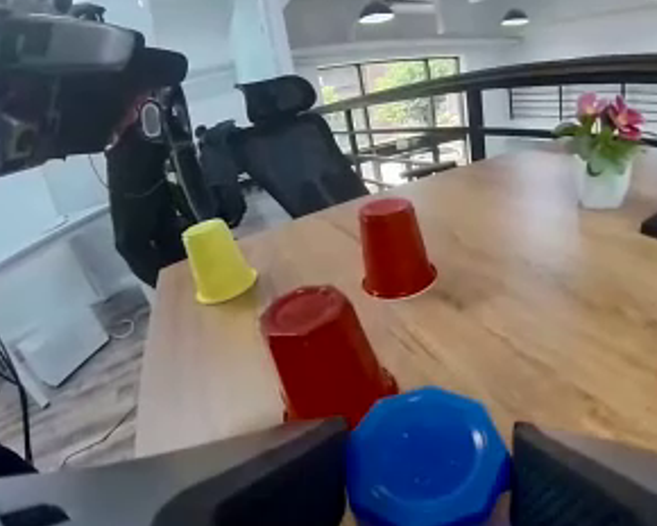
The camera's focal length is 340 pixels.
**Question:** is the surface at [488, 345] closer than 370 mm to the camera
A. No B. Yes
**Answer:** B

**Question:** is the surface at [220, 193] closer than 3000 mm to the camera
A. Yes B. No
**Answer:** A

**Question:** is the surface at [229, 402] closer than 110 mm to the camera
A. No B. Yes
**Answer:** A

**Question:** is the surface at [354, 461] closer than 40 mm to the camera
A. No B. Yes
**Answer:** A

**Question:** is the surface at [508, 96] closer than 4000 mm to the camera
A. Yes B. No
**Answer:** B

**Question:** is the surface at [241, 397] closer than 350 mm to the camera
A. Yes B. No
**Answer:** A

